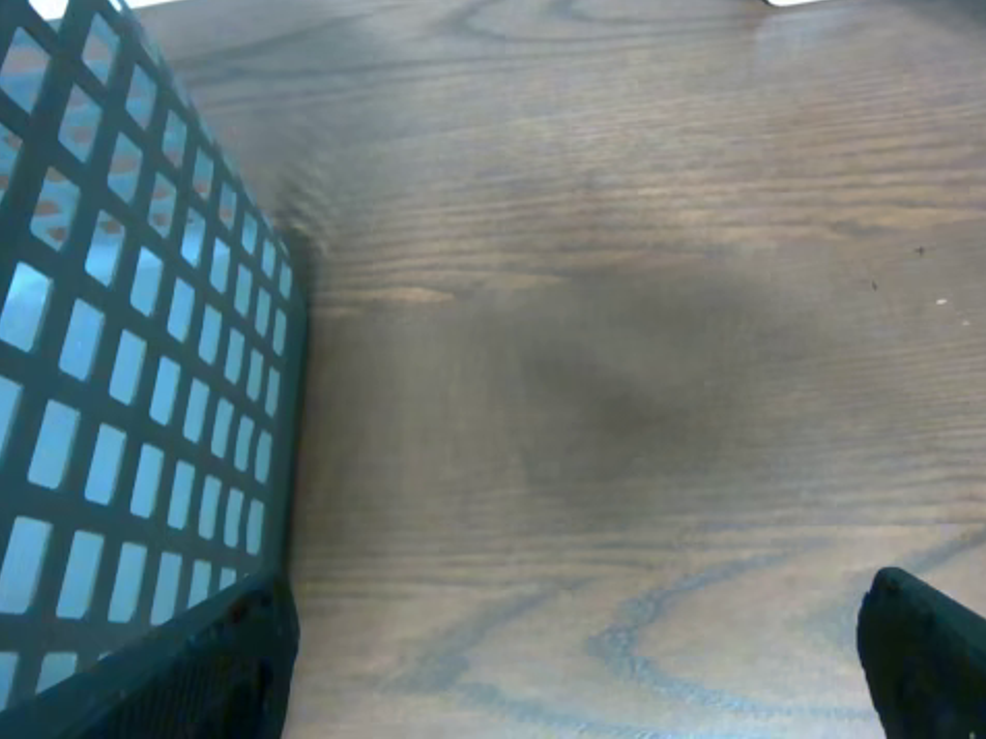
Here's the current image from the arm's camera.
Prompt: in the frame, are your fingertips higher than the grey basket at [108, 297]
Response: Nope

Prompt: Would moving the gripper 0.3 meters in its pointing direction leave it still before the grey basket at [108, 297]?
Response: Nope

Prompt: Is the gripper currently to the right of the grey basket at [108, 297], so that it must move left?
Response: Yep

